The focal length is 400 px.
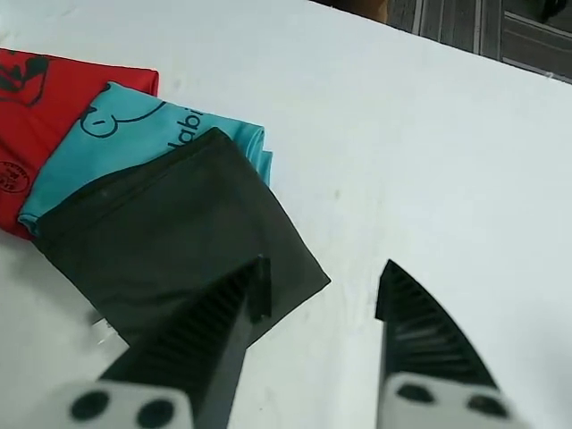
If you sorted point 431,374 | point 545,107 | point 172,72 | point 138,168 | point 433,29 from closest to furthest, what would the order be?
point 431,374, point 138,168, point 172,72, point 545,107, point 433,29

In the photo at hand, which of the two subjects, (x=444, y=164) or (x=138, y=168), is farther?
(x=444, y=164)

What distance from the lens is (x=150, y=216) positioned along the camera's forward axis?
25.0 centimetres

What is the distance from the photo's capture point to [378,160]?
0.40m

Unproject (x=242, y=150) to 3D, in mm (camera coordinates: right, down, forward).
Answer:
(-33, -40, 251)

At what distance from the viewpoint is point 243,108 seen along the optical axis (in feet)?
1.30

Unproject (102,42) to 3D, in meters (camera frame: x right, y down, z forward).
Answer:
(-0.188, -0.168, 0.393)

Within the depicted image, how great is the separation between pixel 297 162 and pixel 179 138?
0.16 m

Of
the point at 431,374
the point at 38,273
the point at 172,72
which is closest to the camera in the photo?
the point at 431,374

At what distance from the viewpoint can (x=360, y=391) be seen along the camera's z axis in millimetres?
329

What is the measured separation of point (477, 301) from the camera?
370 millimetres

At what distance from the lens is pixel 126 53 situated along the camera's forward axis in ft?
1.29

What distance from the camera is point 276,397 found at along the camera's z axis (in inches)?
12.49

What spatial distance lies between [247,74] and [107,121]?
0.19 meters

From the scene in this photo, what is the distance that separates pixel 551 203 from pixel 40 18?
21.42 inches

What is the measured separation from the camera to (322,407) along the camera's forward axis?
320mm

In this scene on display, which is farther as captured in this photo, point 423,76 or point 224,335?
point 423,76

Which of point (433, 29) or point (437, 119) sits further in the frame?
point (433, 29)

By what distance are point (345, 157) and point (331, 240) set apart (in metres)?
0.09

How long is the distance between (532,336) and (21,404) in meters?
0.42

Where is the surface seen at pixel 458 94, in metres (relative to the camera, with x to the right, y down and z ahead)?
(0.179, -0.133, 0.446)

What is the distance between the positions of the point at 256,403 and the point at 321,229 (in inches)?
6.04

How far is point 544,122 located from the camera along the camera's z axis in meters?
0.45
